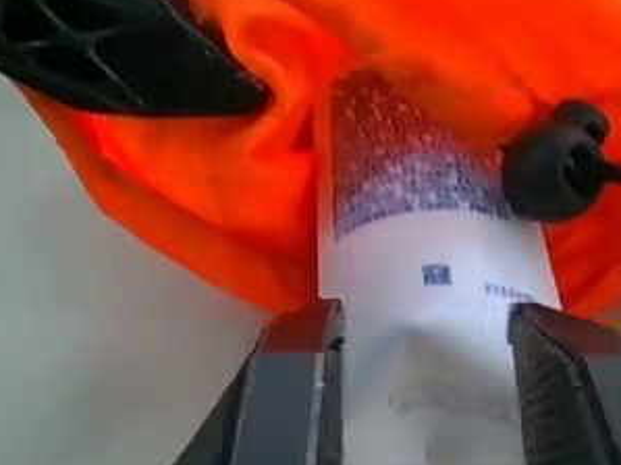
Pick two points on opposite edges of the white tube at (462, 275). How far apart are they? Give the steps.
True size ≈ 3.7 cm
Opposite edges: (320, 275), (553, 275)
Apparent size = 553 − 320 = 233 px
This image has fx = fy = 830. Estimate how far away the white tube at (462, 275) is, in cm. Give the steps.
Depth = focal length × true size ÷ apparent size = 830 × 3.7 ÷ 233 = 13.2 cm
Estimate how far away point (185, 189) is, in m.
0.146
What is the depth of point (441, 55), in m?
0.131
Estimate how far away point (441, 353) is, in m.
0.118
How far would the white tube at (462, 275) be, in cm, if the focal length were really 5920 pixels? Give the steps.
Depth = focal length × true size ÷ apparent size = 5920 × 3.7 ÷ 233 = 94.0 cm
